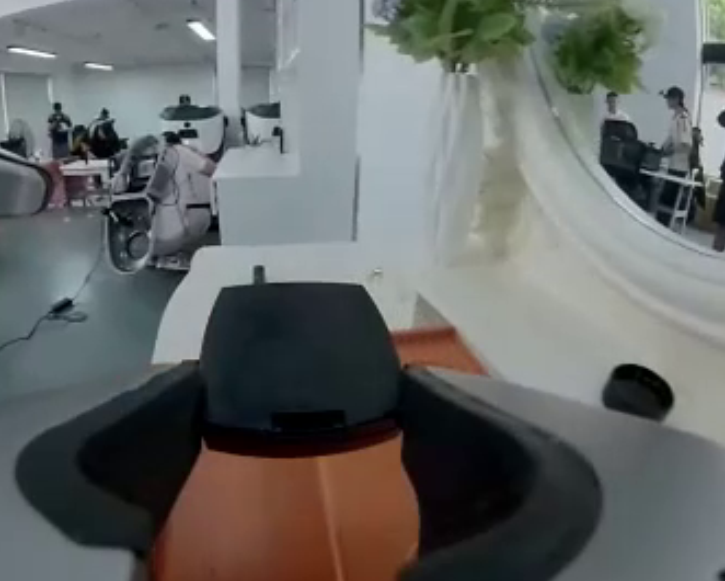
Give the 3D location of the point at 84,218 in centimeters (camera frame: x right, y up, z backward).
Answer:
(-284.4, 60.6, -263.7)

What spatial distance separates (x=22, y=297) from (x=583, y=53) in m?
2.627

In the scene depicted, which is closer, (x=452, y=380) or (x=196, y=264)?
(x=452, y=380)

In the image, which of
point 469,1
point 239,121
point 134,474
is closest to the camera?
point 134,474

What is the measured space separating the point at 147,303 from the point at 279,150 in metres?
1.206

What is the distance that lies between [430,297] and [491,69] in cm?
26.0

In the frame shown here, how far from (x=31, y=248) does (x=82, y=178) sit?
1.339 meters

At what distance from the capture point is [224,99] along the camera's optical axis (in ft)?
8.465

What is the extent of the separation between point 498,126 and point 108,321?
1.899 m

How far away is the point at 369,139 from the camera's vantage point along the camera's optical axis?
1.127 metres

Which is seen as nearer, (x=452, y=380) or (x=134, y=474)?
(x=134, y=474)

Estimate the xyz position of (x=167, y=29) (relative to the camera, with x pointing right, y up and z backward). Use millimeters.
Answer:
(-2403, 3189, -2833)

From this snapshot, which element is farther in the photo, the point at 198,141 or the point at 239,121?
the point at 239,121

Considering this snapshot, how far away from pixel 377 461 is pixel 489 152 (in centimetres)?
33.7

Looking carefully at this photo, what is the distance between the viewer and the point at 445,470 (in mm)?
103

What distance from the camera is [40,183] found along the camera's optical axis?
10.9 cm

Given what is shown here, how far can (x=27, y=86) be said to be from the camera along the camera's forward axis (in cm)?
256.9

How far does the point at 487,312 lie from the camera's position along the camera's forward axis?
12.65 inches

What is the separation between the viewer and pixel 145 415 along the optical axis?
0.079 metres

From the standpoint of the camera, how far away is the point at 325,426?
10.9cm

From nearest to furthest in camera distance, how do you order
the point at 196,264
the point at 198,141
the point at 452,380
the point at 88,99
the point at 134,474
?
the point at 134,474, the point at 452,380, the point at 196,264, the point at 198,141, the point at 88,99

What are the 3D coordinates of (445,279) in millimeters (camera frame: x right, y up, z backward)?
(91, 10, -369)

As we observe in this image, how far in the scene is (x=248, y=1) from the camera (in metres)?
2.536
